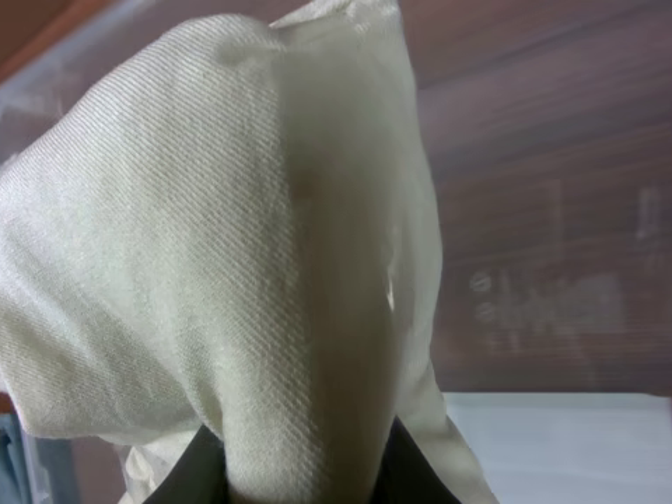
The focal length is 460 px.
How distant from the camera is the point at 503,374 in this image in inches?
9.10

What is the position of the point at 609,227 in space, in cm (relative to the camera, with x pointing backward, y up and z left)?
(-20.5, 1.1, -11.9)

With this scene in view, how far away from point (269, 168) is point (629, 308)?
0.196 metres

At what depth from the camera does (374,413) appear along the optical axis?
2.77 inches

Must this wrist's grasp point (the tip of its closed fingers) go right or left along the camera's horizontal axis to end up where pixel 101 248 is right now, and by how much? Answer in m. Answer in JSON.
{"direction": "left", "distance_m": 0.037}

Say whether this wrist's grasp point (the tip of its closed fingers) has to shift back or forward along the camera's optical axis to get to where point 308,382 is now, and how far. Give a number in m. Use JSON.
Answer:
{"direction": "back", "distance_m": 0.030}

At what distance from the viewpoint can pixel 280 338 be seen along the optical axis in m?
0.065

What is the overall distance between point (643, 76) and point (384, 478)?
8.32 inches

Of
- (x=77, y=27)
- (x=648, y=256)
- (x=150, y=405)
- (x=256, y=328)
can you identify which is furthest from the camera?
(x=77, y=27)

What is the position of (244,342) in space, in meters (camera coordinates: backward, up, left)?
(-0.066, -0.013, 0.014)

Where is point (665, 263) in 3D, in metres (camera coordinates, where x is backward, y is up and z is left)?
(-0.197, -0.005, -0.137)

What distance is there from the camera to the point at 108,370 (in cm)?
9.1

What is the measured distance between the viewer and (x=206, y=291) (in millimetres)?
69

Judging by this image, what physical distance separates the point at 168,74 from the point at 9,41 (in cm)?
47.0

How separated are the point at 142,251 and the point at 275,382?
0.033 metres

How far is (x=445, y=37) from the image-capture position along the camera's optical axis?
0.765 ft

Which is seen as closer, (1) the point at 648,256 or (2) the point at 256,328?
(2) the point at 256,328

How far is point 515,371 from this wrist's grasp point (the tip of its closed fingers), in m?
0.165

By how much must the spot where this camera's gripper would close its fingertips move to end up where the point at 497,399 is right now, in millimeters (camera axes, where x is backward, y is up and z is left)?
(-138, -40, -87)

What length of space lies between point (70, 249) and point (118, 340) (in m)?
0.020

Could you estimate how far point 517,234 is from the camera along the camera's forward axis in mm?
224

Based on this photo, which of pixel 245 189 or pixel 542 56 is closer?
pixel 245 189

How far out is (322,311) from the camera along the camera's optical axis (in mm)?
68

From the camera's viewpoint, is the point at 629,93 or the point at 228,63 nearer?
the point at 228,63

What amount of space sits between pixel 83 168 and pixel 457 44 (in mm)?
205

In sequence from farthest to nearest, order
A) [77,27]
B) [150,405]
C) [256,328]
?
[77,27] > [150,405] > [256,328]

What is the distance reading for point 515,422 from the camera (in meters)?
0.229
